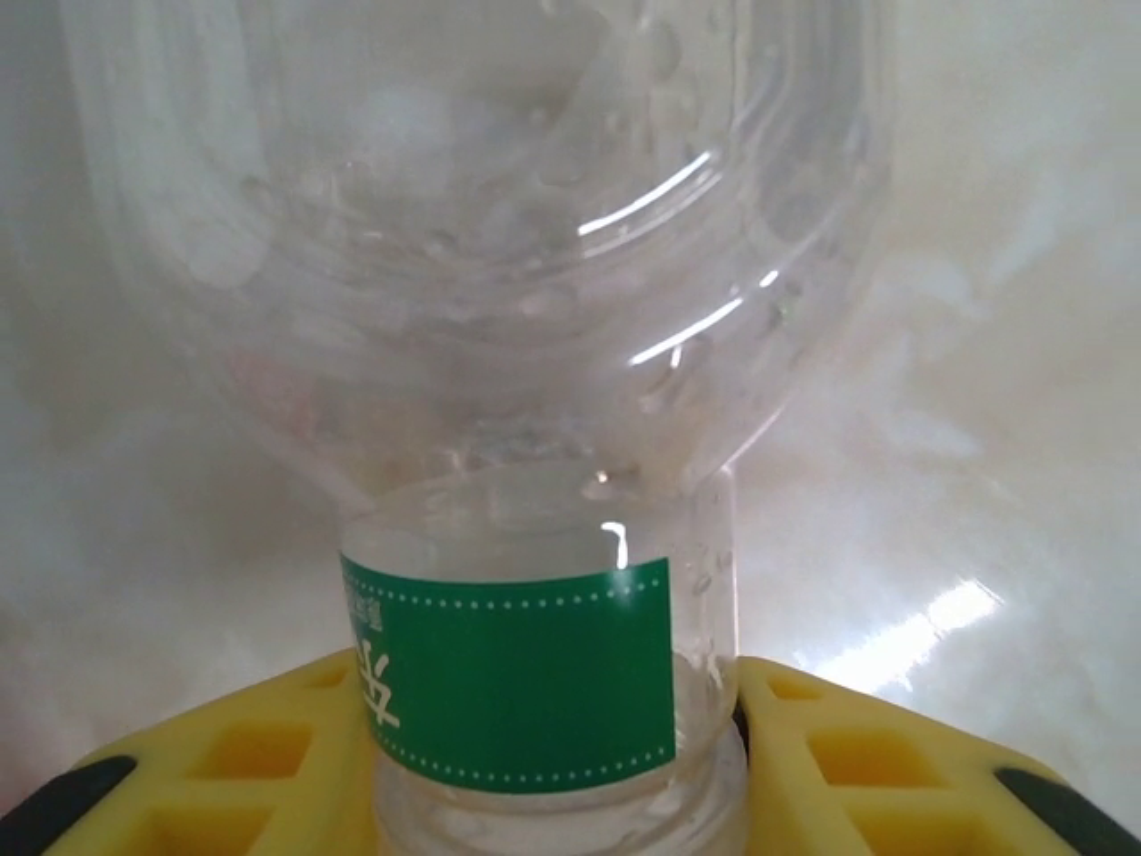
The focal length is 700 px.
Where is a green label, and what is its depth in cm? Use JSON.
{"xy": [517, 689], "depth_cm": 5.8}
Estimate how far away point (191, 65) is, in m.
0.10
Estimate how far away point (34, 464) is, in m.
0.11
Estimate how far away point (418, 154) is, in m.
0.10
